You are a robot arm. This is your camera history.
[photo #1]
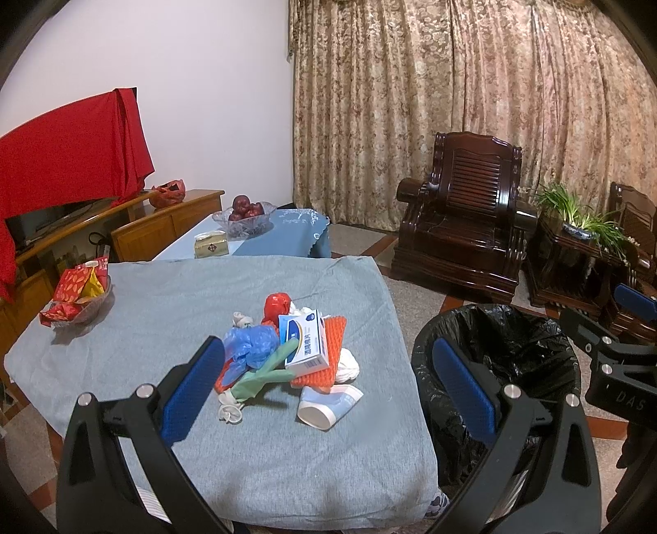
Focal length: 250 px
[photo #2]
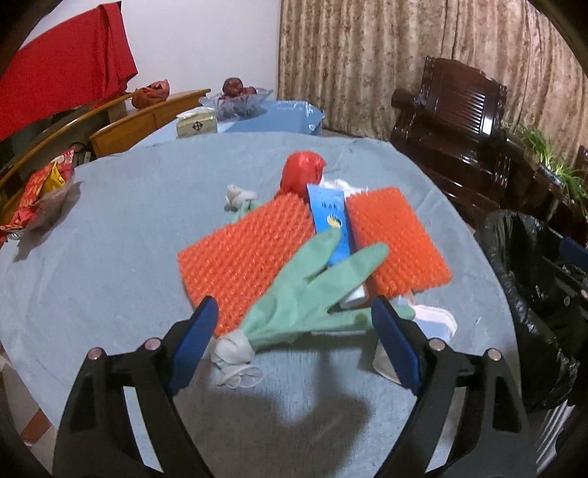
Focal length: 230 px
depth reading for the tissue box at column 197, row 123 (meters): 0.518
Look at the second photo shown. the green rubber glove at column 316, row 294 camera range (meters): 0.153
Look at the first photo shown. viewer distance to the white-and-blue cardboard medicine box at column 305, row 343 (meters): 0.344
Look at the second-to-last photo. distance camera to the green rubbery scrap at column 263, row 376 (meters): 0.294
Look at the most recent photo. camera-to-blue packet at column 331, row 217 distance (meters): 0.230
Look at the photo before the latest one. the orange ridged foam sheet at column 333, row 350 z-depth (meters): 0.361
